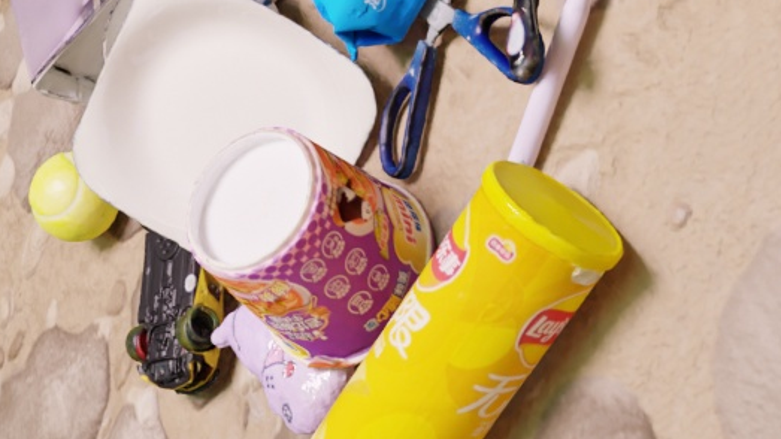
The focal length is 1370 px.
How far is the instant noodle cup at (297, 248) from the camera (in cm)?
72.4
